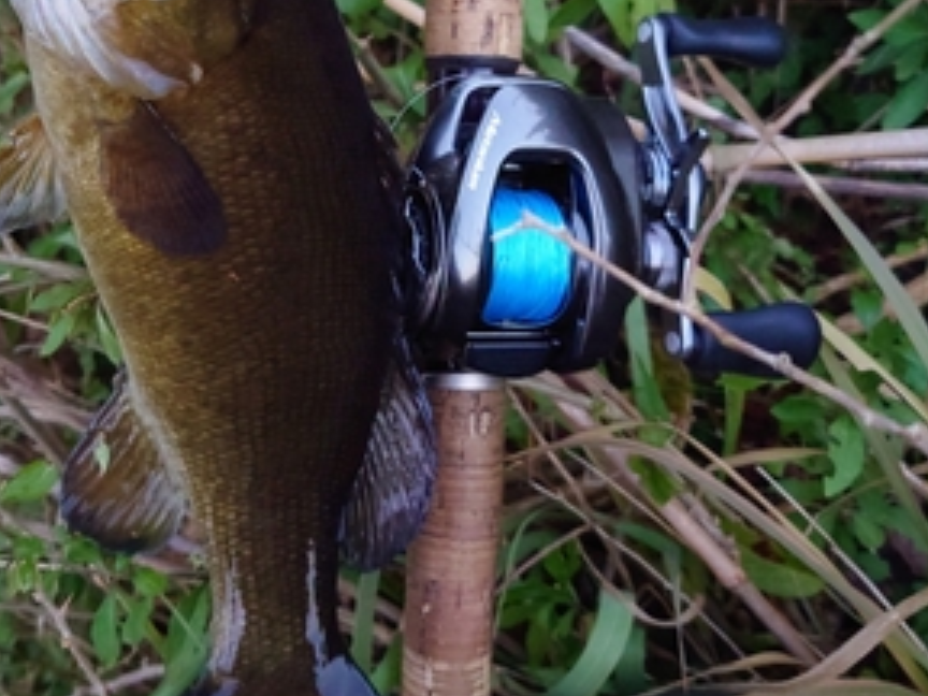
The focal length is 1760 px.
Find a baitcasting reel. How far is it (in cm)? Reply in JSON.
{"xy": [575, 217], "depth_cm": 42.8}
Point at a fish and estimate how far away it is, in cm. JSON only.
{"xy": [220, 272], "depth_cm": 42.1}
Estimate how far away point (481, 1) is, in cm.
47.7
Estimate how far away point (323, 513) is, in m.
0.45
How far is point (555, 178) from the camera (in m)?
0.44
